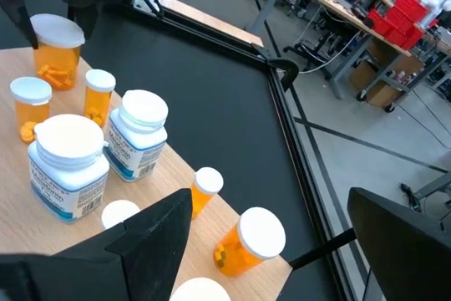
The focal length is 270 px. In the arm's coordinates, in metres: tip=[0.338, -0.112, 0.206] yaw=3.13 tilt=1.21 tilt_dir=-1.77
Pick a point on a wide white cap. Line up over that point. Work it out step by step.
Wide white cap: at (59, 33)
Spot straight below the gripper: (185, 285)
Offset right in the image: about -0.167 m
Offset up in the image: about 0.202 m
Image right, in the arm's axes = (cos(yaw), sin(yaw)) = (cos(3.13), sin(3.13)) = (-1.000, 0.012)
Image up, in the arm's axes = (-sin(yaw), cos(yaw)) = (-0.012, -1.000)
Move = offset right * image right + offset up * image up = -0.167 * (-1.000, 0.012) + 0.202 * (-0.012, -1.000) = (0.165, -0.204) m
New position = tip + move = (0.338, -0.112) + (0.165, -0.204) = (0.503, -0.316) m
Length of the move = sqrt(0.165^2 + (-0.204)^2) = 0.262 m
Lined up before the move (within 0.02 m)? 0.262 >= 0.02, so no
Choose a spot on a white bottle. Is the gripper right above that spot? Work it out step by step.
White bottle: at (137, 132)
Spot straight below the gripper: (185, 285)
Offset right in the image: about -0.064 m
Offset up in the image: about 0.113 m
Image right, in the arm's axes = (cos(yaw), sin(yaw)) = (cos(3.13), sin(3.13)) = (-1.000, 0.012)
Image up, in the arm's axes = (-sin(yaw), cos(yaw)) = (-0.012, -1.000)
Move = offset right * image right + offset up * image up = -0.064 * (-1.000, 0.012) + 0.113 * (-0.012, -1.000) = (0.063, -0.114) m
New position = tip + move = (0.338, -0.112) + (0.063, -0.114) = (0.401, -0.226) m
Length of the move = sqrt(0.063^2 + (-0.114)^2) = 0.130 m
Lined up (within 0.02 m)? 0.130 >= 0.02, so no
